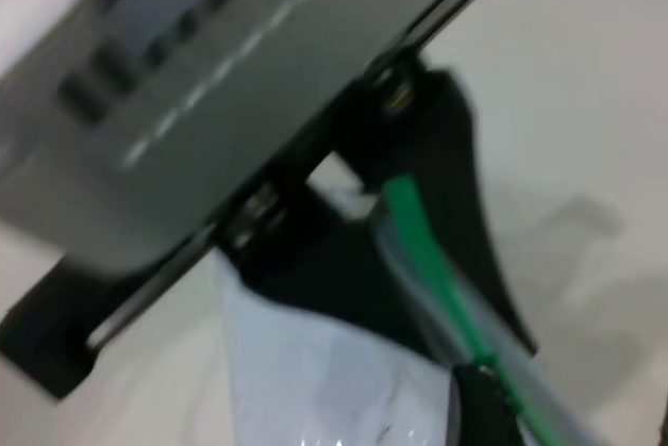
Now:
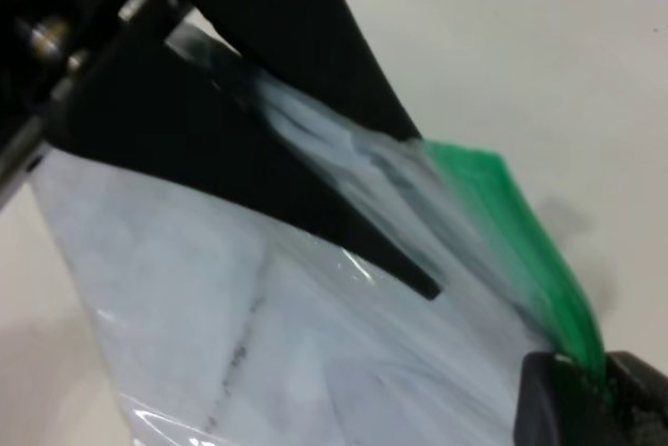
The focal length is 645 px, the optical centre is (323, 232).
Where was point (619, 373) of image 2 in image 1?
on the gripper
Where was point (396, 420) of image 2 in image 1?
hidden
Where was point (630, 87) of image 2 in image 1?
out of view
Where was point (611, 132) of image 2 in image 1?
out of view
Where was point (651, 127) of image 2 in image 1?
out of view
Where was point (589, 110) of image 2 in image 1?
out of view
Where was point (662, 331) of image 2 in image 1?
out of view
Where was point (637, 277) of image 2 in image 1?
out of view
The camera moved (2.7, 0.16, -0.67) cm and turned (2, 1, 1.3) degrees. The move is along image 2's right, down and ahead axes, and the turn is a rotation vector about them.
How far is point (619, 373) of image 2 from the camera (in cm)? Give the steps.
In image 1: it moves with the camera, so can't triangulate
Estimated depth ≈ 11.2 cm
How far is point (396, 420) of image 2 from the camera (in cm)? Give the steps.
In image 1: hidden, so can't triangulate
Estimated depth ≈ 29.8 cm
